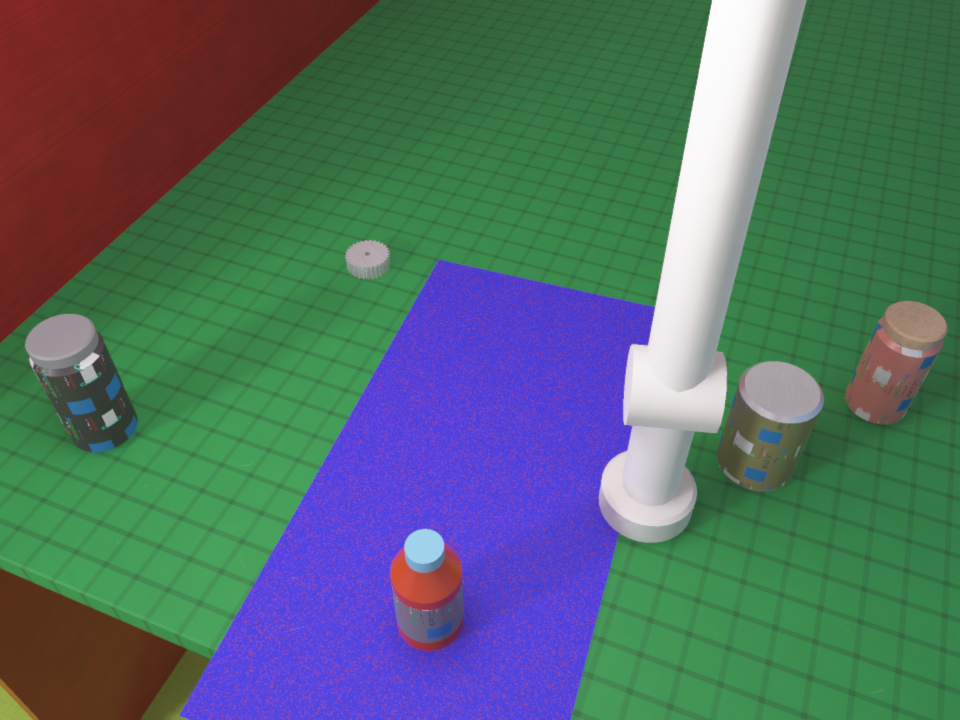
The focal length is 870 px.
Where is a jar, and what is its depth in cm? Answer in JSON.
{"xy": [81, 382], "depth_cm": 79.0}
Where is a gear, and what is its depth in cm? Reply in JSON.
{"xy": [368, 259], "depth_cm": 104.2}
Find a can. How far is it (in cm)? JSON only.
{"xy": [769, 425], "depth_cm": 76.3}
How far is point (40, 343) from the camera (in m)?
0.777
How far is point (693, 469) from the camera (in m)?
0.852
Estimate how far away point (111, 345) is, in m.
0.967
